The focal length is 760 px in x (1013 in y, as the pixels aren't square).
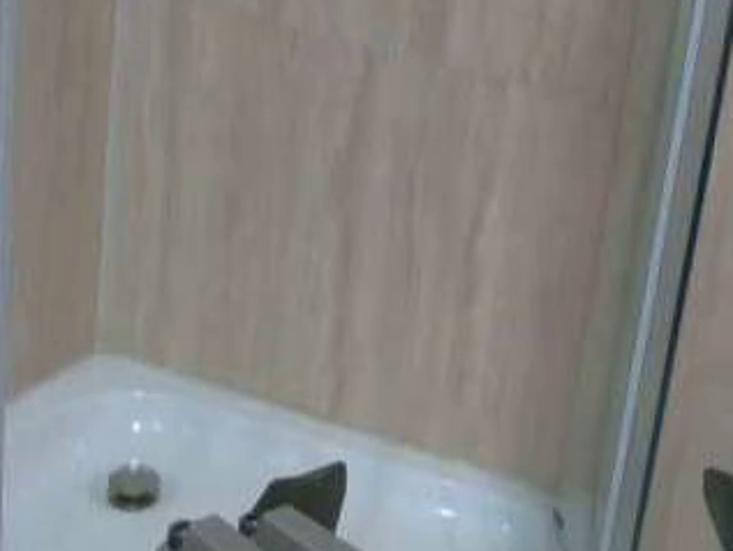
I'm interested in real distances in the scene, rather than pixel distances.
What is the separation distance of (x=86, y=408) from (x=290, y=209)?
373 mm

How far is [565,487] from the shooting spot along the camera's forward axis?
1.12m

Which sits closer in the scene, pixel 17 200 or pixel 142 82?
pixel 17 200

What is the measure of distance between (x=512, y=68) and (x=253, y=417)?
0.57 meters

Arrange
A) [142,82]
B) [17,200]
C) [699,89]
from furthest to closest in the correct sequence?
1. [142,82]
2. [17,200]
3. [699,89]

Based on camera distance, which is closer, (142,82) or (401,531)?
(401,531)

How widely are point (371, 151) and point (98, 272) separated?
0.48 m

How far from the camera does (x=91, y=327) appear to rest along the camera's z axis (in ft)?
4.27

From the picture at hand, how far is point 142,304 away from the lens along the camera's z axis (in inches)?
50.42

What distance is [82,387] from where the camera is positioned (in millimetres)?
1244

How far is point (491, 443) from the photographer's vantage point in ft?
3.80

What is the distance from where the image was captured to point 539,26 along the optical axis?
105.8 centimetres

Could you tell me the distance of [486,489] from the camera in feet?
3.76

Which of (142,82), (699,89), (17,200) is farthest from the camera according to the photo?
(142,82)

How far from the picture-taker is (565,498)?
1.10 meters

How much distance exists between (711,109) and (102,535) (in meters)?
0.83

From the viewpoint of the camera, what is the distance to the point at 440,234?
1.14m

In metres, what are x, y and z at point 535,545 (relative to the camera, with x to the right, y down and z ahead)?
(0.245, 0.290, 1.072)

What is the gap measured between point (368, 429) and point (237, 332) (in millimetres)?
239

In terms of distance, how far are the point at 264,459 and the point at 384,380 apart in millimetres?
199

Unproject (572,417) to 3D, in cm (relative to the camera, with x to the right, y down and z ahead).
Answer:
(31.4, 16.2, 112.1)

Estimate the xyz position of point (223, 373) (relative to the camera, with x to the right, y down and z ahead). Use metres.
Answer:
(-0.221, 0.115, 1.262)

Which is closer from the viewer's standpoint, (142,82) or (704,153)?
(704,153)
